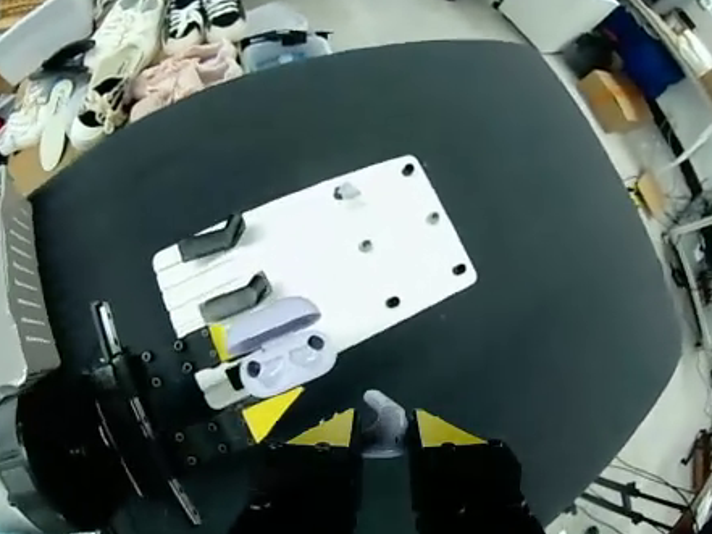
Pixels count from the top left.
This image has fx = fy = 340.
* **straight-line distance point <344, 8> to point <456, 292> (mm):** 1779
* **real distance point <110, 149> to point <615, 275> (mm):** 710
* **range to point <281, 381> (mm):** 155
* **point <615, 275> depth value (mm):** 401
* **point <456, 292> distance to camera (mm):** 347
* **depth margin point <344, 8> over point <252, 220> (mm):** 1107
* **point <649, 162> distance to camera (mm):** 1646
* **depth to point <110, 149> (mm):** 319
